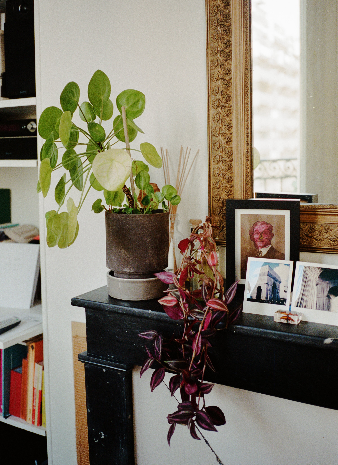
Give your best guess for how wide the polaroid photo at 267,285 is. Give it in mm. 87 mm
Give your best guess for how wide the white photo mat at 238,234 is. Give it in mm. 141 mm
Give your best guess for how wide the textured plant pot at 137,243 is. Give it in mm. 134 mm
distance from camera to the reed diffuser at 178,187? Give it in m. 1.253 m
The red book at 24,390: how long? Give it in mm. 169 mm
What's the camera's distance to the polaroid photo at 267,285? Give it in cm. 106.3 cm
